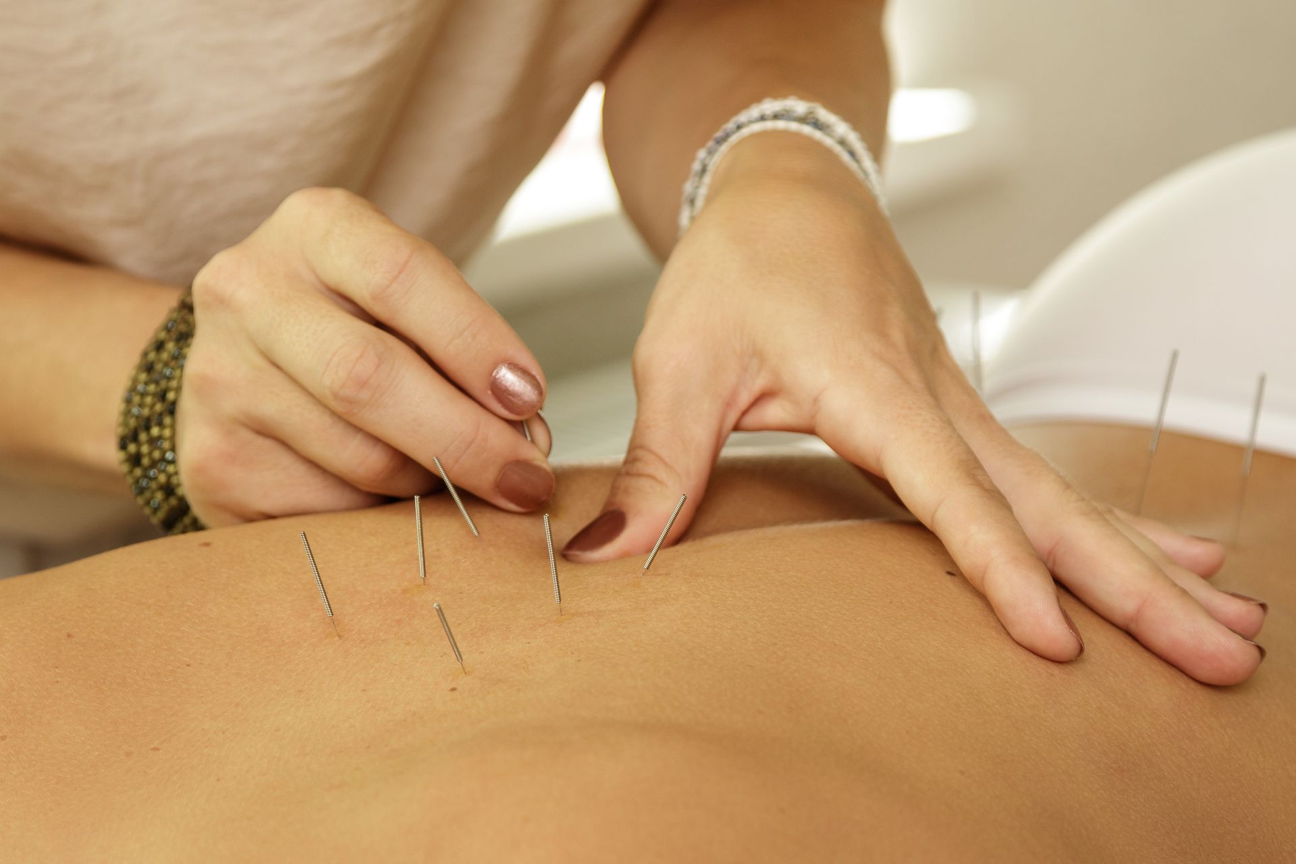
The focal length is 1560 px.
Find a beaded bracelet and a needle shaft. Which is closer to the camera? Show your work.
Beaded bracelet: at (158, 422), depth ~ 39.0 cm
Needle shaft: at (1156, 432), depth ~ 46.2 cm
Comparison: 39.0 < 46.2
Closer: beaded bracelet
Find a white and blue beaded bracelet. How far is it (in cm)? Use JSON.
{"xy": [780, 122], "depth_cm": 44.4}
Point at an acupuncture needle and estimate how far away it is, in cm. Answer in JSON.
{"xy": [1248, 457], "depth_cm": 45.7}
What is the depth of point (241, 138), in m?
0.46
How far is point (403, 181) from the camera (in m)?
0.51
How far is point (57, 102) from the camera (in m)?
0.44
